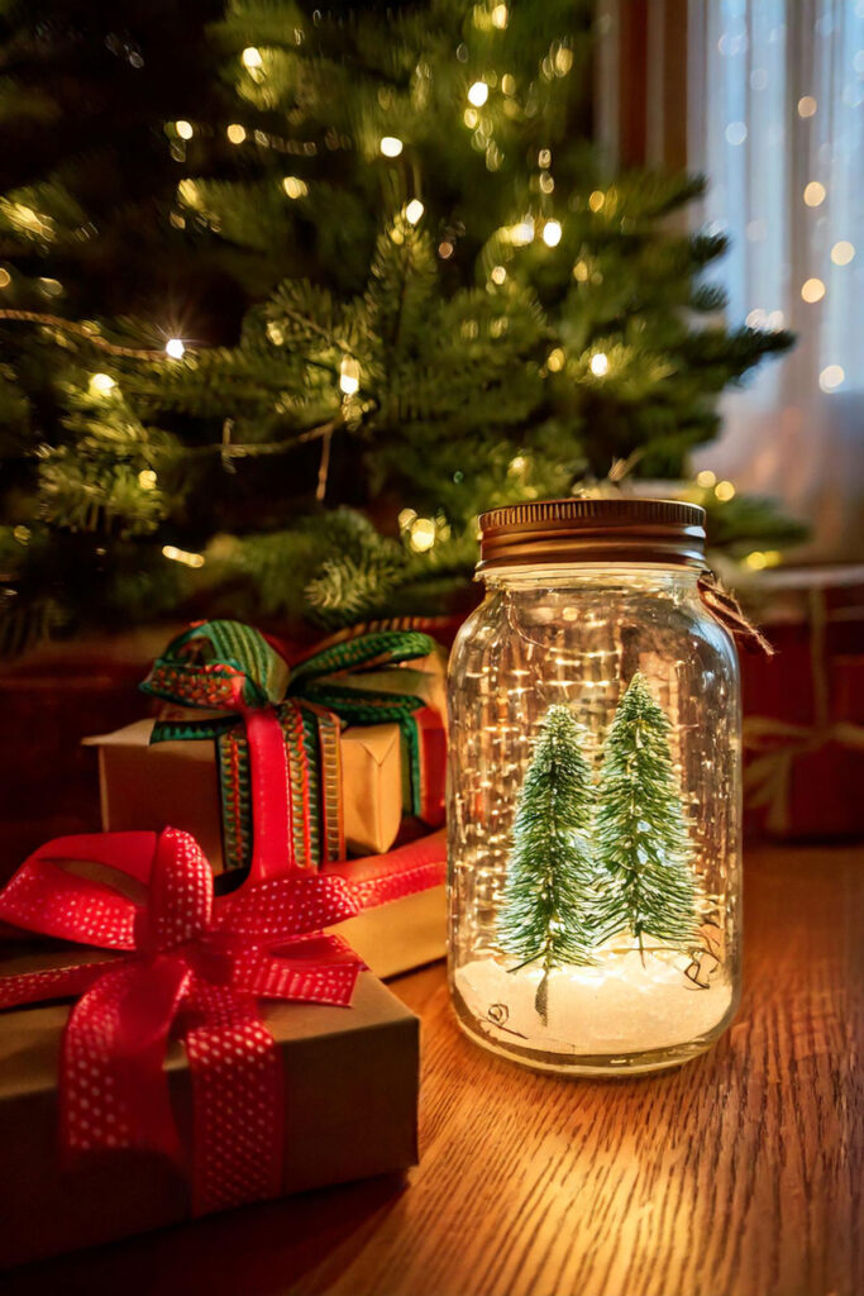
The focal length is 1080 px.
How wide do my fingers need to spread to hold the christmas tree at pixel (549, 857)?
Answer: roughly 2.6 cm
What's the minimum gripper opening that fits around the mason jar?
Answer: roughly 9.6 cm
what length is the copper jar lid
Answer: roughly 6.6 cm
